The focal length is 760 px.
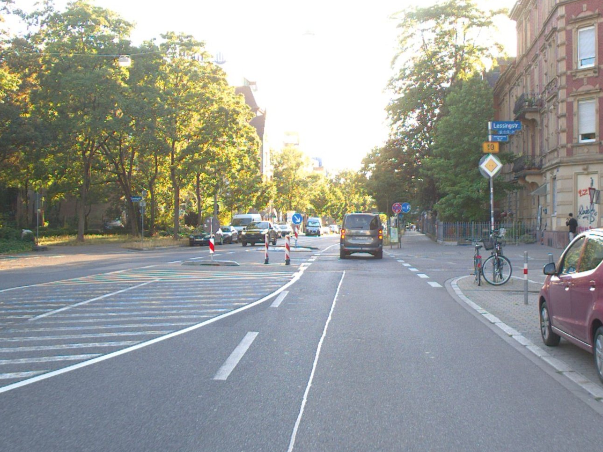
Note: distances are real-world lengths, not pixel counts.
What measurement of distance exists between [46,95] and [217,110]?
11.0 meters

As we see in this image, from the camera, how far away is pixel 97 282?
18.5 m

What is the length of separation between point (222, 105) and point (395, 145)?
18.7 meters

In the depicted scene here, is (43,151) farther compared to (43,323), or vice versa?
(43,151)

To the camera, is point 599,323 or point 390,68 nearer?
point 599,323

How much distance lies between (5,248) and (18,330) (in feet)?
108

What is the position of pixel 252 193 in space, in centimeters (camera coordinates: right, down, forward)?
(-466, -299, 7337)

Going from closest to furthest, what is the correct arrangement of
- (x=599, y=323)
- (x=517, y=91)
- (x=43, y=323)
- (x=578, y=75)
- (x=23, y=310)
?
(x=599, y=323) → (x=43, y=323) → (x=23, y=310) → (x=578, y=75) → (x=517, y=91)

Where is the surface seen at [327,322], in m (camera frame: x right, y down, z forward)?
(0.39, 1.39, 11.44)

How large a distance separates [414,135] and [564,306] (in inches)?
2010

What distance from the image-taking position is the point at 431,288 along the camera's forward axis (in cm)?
1724

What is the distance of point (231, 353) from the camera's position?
8.77 metres

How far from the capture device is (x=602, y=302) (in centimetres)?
716

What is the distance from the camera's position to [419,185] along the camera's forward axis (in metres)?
60.0

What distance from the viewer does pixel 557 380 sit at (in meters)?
7.24

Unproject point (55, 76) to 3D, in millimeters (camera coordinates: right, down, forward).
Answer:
(-16116, -9377, 51121)

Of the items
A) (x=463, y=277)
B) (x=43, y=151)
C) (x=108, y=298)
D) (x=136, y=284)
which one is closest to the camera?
(x=108, y=298)

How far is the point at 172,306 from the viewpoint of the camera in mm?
13332

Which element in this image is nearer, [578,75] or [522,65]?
[578,75]

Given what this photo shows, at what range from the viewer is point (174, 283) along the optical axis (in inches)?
721

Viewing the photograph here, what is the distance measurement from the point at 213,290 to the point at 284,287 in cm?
174

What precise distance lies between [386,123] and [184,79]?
1844 centimetres

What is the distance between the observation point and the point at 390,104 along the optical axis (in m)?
62.8
